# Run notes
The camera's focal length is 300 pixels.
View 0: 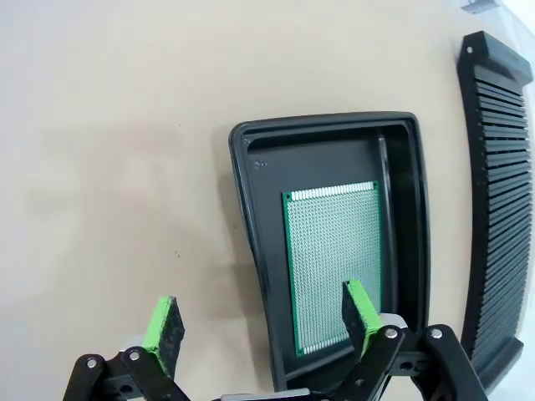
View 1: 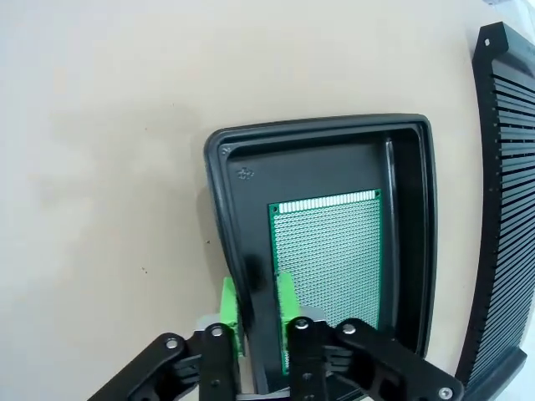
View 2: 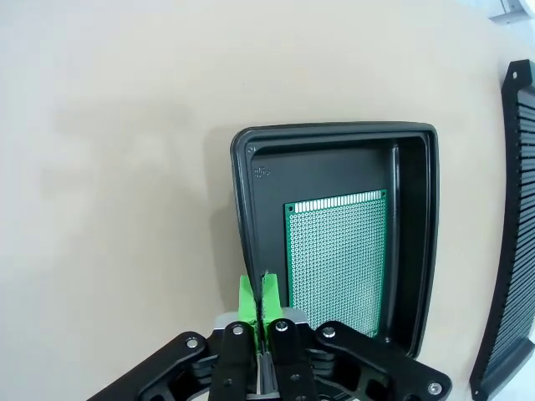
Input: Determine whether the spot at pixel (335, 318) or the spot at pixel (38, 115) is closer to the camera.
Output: the spot at pixel (38, 115)
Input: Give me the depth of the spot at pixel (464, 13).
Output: 22.8 centimeters
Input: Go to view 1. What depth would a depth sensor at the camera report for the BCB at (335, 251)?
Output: 17.6 centimeters
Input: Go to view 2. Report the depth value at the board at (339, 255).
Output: 17.8 centimeters
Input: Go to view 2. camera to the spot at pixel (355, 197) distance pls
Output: 17.5 centimeters
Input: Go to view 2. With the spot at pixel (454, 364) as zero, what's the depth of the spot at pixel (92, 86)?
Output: -15.8 centimeters
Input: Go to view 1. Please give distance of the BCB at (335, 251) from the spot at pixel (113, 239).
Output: 12.4 centimeters
